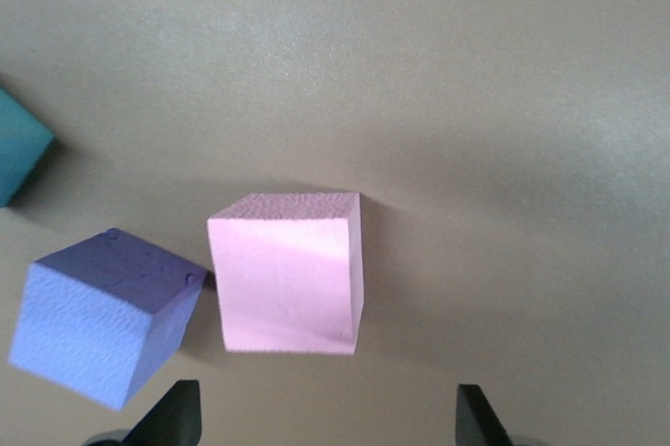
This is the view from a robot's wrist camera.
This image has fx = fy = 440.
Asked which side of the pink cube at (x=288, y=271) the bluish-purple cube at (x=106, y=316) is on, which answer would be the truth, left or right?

left

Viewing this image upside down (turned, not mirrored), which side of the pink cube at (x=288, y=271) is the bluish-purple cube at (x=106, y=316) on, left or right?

right

